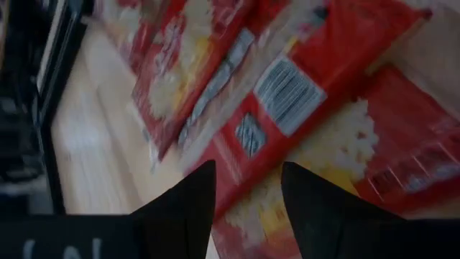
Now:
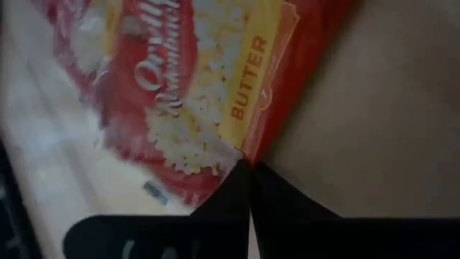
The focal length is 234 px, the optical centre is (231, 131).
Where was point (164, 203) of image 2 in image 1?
hidden
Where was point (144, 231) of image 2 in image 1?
on the gripper
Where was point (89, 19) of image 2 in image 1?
[170, 76]
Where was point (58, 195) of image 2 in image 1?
[105, 203]
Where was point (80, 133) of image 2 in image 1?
[138, 156]
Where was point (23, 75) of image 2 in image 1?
[90, 97]
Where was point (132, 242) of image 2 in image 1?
on the gripper
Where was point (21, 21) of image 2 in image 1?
[99, 56]
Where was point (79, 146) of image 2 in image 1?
[135, 166]
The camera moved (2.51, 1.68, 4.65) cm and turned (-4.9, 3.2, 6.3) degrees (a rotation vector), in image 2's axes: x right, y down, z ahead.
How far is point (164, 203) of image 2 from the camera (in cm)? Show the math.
In image 1: hidden, so can't triangulate
Estimated depth: about 16.6 cm
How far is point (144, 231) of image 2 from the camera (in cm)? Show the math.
In image 1: it moves with the camera, so can't triangulate
Estimated depth: about 3.4 cm
